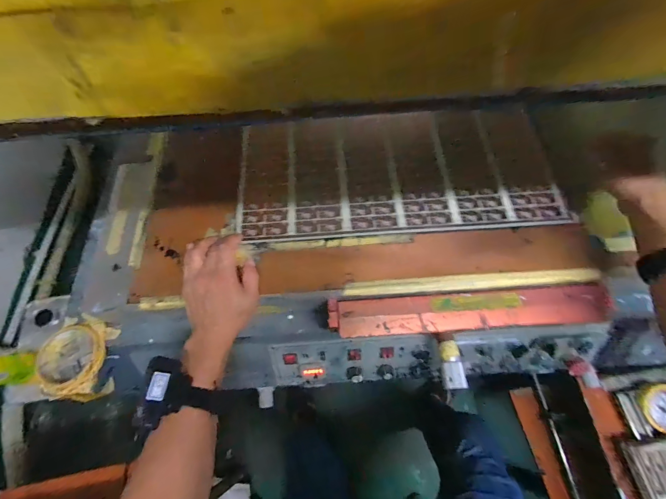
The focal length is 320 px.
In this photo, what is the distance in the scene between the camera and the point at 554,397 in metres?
0.86

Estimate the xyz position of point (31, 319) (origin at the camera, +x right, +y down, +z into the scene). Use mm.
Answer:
(-723, 168, 756)

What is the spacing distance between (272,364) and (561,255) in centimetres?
50.3

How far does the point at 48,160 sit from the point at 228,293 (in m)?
1.57

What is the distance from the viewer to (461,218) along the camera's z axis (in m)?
0.48

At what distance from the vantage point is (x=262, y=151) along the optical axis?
0.55 metres

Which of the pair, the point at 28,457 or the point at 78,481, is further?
the point at 28,457

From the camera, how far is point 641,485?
0.62 metres

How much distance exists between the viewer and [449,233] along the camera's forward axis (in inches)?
18.59

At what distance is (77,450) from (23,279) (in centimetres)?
72.3

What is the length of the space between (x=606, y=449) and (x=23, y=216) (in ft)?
6.75

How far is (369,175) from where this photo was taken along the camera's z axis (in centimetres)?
52.7

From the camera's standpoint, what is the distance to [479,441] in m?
1.01

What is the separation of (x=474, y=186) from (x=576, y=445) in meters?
0.79

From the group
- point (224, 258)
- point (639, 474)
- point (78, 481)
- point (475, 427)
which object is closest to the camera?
point (224, 258)

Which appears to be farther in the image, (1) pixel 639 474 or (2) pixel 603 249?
(1) pixel 639 474

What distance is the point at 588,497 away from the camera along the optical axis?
30.71 inches

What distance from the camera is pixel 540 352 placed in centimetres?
59.3

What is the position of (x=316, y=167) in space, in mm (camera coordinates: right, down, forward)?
(-28, -140, 536)

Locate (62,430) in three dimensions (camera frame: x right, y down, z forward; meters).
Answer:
(-1.062, 0.710, 1.237)

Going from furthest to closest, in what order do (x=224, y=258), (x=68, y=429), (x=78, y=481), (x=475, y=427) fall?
(x=68, y=429)
(x=475, y=427)
(x=78, y=481)
(x=224, y=258)

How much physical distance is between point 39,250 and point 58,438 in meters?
0.76

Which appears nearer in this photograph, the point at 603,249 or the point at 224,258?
the point at 224,258
